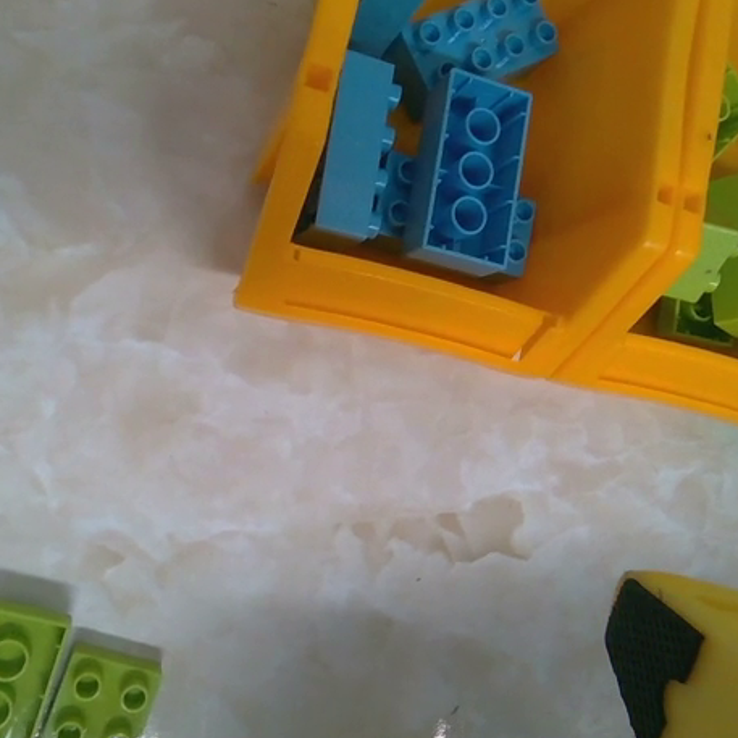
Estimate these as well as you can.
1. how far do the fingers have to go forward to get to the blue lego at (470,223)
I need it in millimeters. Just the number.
154
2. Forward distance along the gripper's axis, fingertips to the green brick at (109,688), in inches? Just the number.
2.9
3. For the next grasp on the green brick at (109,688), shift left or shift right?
left
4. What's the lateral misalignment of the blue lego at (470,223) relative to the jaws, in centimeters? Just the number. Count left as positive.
-6.2
